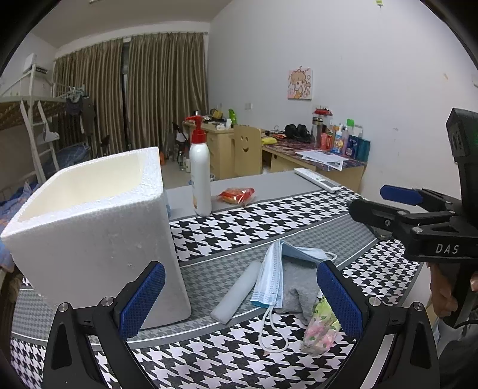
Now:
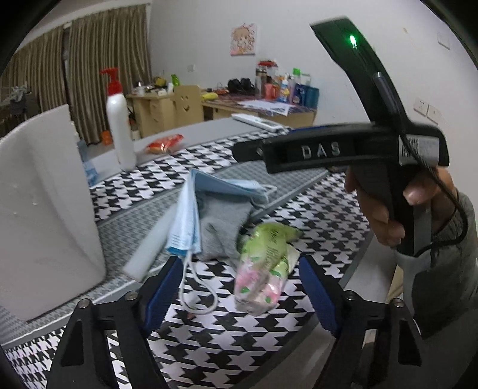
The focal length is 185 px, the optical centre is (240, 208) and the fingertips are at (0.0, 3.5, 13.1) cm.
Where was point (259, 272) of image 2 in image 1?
[324, 326]
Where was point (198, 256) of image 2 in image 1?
[277, 310]
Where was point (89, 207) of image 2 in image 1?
[174, 250]
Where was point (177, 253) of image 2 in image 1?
[260, 306]
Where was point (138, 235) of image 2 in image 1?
[221, 283]
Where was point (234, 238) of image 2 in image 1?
[313, 303]
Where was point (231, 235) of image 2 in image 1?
[311, 300]
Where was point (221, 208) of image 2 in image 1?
[295, 271]
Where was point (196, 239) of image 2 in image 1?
[278, 298]
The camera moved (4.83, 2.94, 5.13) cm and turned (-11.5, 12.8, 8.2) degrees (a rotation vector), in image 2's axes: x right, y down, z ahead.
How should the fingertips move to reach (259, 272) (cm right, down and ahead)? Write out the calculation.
In image 1: (324, 326)
Lens distortion: too large to triangulate
Depth ≈ 12.7 cm
Right of the camera ≈ 1.3 cm
Down from the camera ≈ 4.6 cm
From the fingertips = (right, down, depth) - fingertips = (1.3, 4.6, 12.7) - (0.0, 3.5, 13.1) = (1.3, 1.1, -0.4) cm
Between the fingers? yes
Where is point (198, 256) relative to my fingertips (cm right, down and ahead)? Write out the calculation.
In image 1: (277, 310)
Lens distortion: too large to triangulate
Depth ≈ 15.8 cm
Right of the camera ≈ -3.8 cm
Down from the camera ≈ 4.3 cm
From the fingertips = (right, down, depth) - fingertips = (-3.8, 4.3, 15.8) - (0.0, 3.5, 13.1) = (-3.8, 0.8, 2.7) cm
Between the fingers? no
